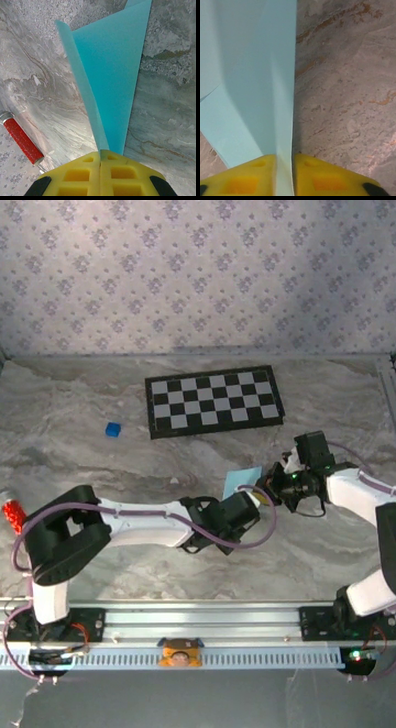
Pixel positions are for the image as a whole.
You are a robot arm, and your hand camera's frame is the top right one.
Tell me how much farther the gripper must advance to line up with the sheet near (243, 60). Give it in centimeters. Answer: 4 centimeters.
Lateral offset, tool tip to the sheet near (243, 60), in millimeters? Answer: 22 millimeters left.
